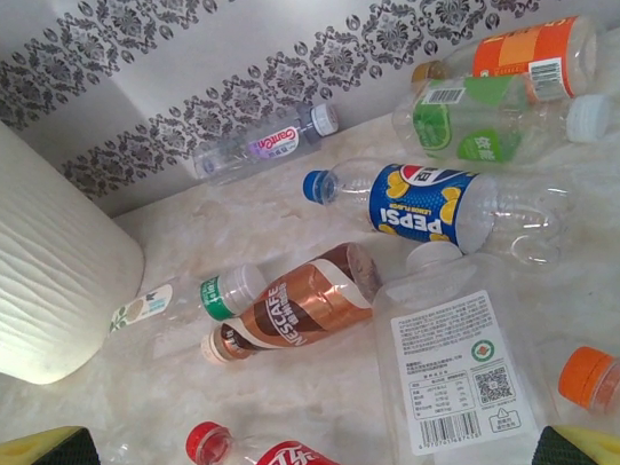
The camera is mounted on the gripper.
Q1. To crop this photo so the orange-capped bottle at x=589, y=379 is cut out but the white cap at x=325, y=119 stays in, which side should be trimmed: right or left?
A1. right

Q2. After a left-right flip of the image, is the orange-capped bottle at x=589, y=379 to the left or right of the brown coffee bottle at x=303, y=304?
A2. left

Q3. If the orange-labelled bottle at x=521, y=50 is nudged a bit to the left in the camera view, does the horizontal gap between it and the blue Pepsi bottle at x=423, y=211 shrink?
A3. yes

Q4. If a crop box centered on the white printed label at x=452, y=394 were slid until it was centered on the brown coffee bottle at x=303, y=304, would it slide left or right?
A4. left

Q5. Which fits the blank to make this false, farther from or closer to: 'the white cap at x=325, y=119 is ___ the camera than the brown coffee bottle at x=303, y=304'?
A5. closer to

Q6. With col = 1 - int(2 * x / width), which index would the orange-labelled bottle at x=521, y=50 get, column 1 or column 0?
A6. column 0

